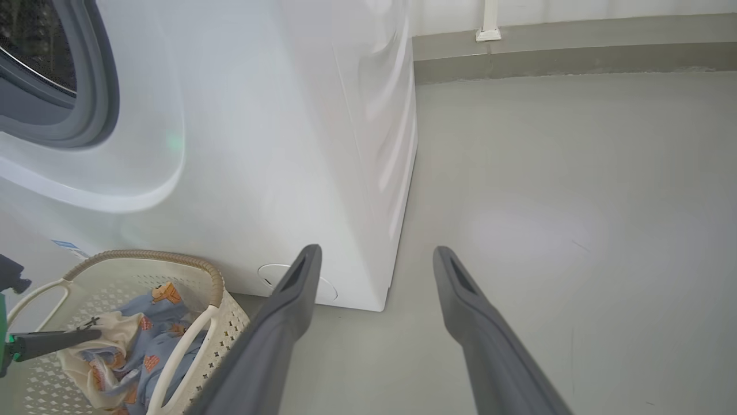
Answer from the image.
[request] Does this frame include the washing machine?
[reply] Yes.
